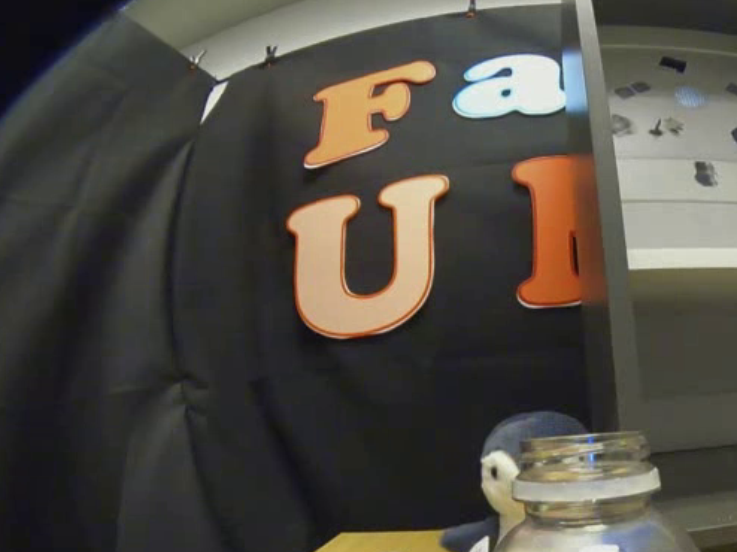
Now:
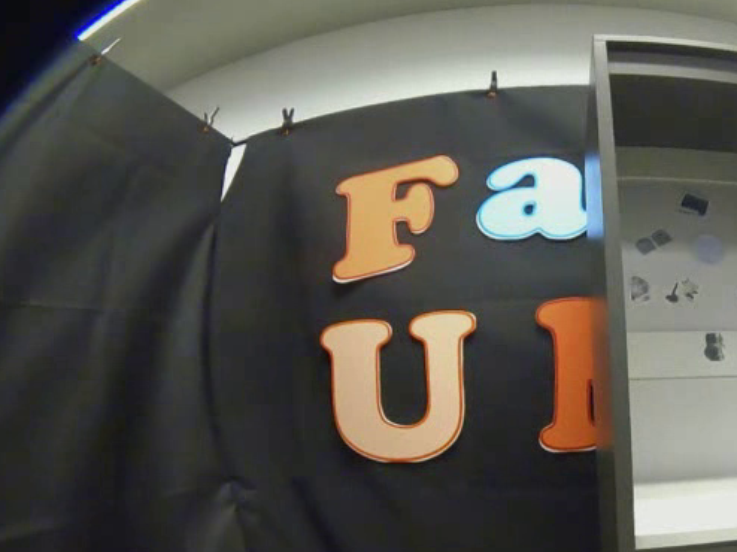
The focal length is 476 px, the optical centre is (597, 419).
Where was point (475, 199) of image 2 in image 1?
[452, 90]
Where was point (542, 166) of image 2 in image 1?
[519, 60]
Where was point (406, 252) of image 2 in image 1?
[380, 136]
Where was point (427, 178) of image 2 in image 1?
[404, 78]
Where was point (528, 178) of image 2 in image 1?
[506, 70]
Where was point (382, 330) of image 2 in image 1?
[350, 204]
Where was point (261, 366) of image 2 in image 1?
[225, 258]
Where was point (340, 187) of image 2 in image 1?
[318, 95]
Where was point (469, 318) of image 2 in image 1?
[441, 180]
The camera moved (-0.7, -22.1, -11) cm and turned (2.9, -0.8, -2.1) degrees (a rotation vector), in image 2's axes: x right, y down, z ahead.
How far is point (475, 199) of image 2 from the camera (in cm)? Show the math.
Same point in image 1: (452, 90)
Lens distortion: too large to triangulate
Depth by eye: about 88.1 cm
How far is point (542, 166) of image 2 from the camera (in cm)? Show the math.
Same point in image 1: (519, 60)
Lens distortion: too large to triangulate
Depth by eye: about 90.1 cm
